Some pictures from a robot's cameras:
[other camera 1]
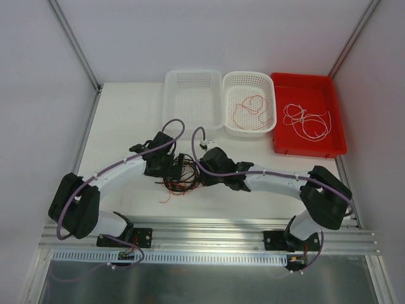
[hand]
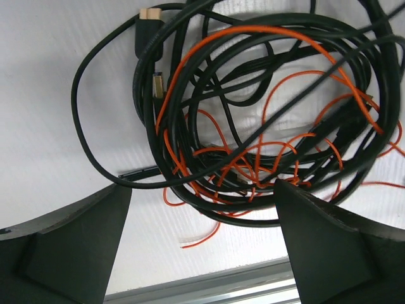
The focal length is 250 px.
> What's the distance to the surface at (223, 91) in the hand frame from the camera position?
roughly 14.7 cm
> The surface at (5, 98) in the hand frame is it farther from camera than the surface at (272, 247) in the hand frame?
no
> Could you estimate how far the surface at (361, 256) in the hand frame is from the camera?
roughly 6.6 cm
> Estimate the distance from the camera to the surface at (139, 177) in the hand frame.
roughly 18.3 cm
